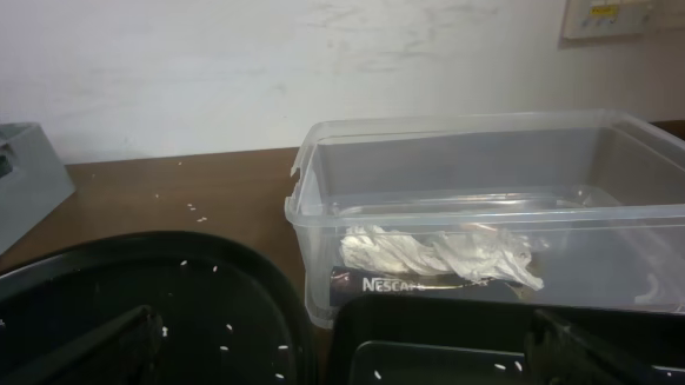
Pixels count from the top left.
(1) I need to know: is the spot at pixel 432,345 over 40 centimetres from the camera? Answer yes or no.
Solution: No
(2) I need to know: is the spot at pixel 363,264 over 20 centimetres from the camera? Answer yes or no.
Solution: Yes
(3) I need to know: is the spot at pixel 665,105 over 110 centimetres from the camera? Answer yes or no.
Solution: No
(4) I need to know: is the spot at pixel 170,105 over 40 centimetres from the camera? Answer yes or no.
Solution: Yes
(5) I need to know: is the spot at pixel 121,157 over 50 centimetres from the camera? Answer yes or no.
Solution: Yes
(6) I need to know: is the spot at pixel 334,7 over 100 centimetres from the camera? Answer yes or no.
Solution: No
